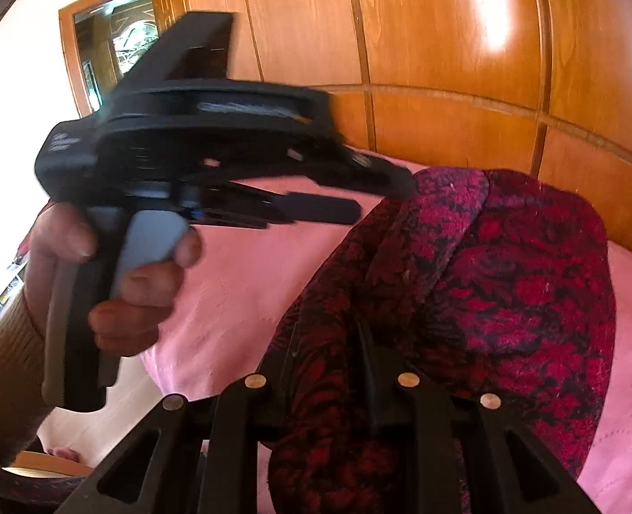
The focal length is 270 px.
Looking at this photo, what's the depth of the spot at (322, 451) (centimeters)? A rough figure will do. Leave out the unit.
6
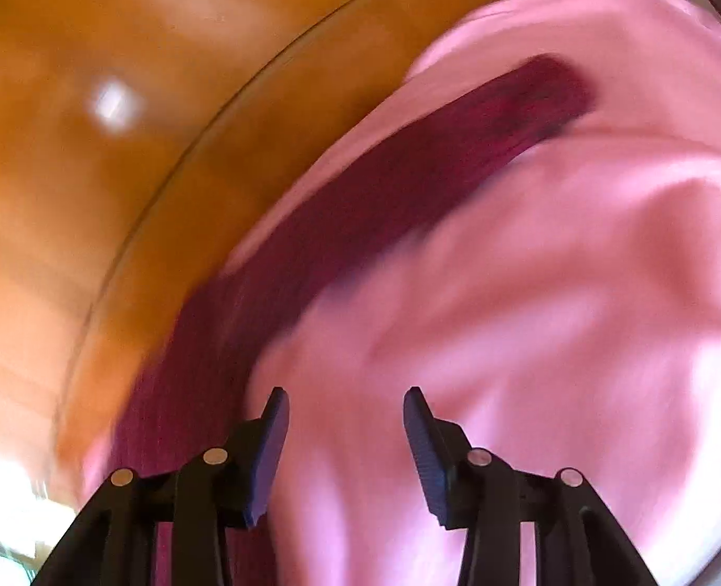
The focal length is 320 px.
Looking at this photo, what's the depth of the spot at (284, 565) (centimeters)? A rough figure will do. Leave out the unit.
14
